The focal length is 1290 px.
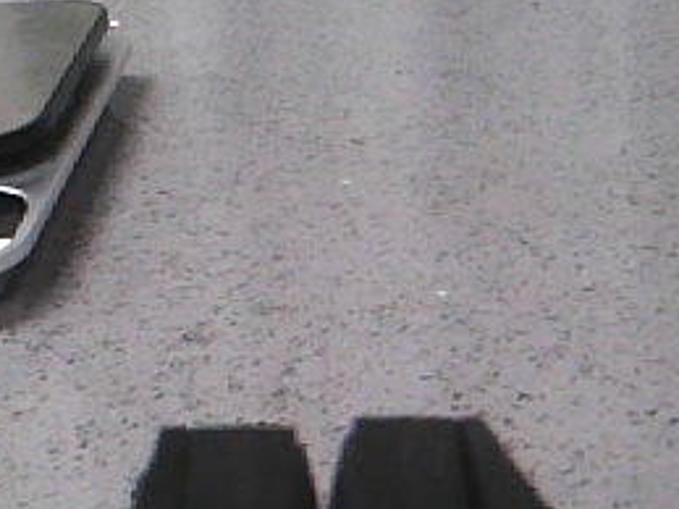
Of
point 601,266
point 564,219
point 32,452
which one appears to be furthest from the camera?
point 564,219

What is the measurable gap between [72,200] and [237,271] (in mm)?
79

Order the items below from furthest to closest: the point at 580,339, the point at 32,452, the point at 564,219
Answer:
the point at 564,219
the point at 580,339
the point at 32,452

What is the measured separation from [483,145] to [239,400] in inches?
6.45

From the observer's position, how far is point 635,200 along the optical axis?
0.393 meters

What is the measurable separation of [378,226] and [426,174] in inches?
1.62

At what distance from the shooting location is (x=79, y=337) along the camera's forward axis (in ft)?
1.107

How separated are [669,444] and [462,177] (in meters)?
0.149

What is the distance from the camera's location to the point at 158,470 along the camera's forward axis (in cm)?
10.7

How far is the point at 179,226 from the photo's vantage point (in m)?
0.393

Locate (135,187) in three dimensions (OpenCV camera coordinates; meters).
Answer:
(-0.067, -0.022, 0.421)

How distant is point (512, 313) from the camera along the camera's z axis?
33.7cm

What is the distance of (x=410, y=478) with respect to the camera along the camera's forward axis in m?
0.106

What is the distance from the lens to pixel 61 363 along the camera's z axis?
328mm

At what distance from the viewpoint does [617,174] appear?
411 millimetres

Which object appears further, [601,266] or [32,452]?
[601,266]

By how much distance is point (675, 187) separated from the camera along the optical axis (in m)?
0.399

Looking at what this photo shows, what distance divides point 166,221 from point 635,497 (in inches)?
7.11

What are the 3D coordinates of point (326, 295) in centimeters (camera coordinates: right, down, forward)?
(-0.4, 1.1, 35.0)

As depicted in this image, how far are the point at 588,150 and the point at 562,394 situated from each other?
0.146m

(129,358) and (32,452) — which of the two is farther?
(129,358)

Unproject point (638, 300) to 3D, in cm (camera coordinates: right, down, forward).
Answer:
(7.7, 1.2, 34.0)
